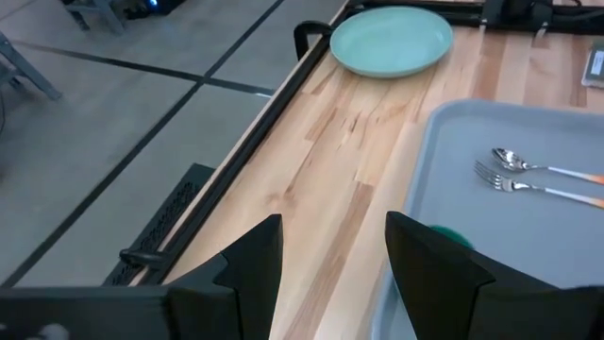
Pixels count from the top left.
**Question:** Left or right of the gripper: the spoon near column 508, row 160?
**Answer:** The lateral correction needed for the spoon near column 508, row 160 is to the right.

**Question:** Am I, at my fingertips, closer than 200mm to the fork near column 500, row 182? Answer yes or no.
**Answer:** no

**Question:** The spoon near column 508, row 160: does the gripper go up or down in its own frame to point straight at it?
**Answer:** For pointing at the spoon near column 508, row 160, the required vertical shift in gripper coordinates is down.

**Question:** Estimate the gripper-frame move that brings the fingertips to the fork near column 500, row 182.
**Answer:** In the gripper's frame, the offset from the fingertips to the fork near column 500, row 182 is 270mm right, 106mm down and 310mm forward.

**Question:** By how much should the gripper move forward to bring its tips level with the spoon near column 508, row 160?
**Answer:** Along where the gripper points, the separation between its tips and the spoon near column 508, row 160 is 331mm.

